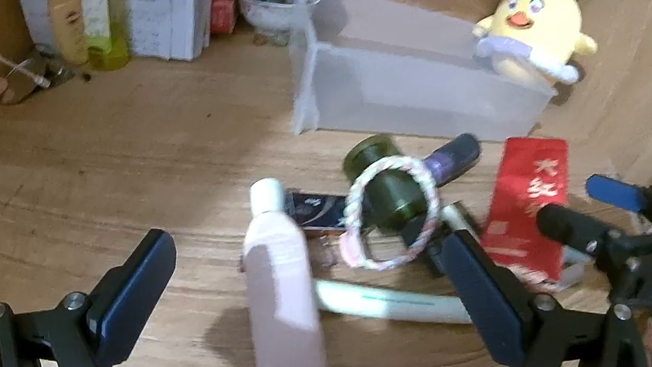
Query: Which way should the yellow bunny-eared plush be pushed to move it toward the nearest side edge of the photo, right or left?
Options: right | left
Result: right
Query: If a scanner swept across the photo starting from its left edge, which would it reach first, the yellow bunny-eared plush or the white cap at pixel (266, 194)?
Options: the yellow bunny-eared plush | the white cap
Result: the white cap
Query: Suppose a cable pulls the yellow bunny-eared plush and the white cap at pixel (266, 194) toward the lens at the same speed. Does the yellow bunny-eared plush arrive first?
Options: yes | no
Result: no
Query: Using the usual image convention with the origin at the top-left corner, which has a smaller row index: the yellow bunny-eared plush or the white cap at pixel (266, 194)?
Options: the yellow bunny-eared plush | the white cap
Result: the yellow bunny-eared plush
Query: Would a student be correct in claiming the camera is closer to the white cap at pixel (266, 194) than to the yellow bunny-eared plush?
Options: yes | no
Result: yes
